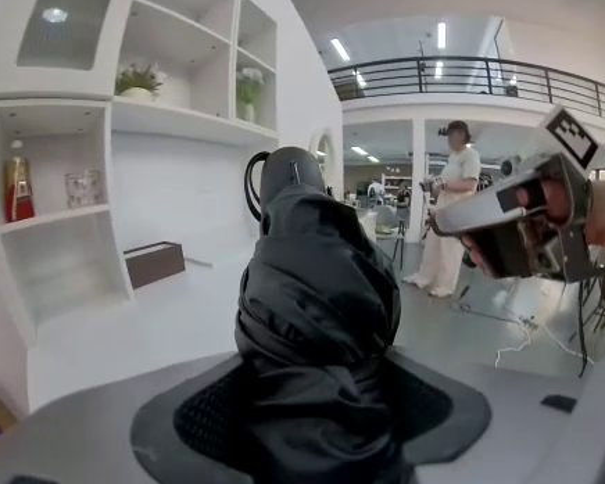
Input: Depth reading at the spot at pixel (x=305, y=325)?
Output: 81 mm, roughly.
Input: From this vantage point, how far off is the spot at pixel (x=285, y=117)?
Output: 1318 mm from the camera.
Input: Is the spot at pixel (x=264, y=308) located more distant from the camera compared to the spot at pixel (x=419, y=172)?
Output: No.
Input: For this image, is the camera closer to the spot at pixel (x=292, y=67) or not, when compared with the spot at pixel (x=318, y=217)?
Output: No.
Input: Distance of the spot at pixel (x=408, y=384) from the lens?
Output: The camera is 73 mm from the spot at pixel (x=408, y=384).
Input: How much distance lies between the spot at pixel (x=318, y=217) and the spot at pixel (x=285, y=117), point to point?
Output: Approximately 1495 mm.
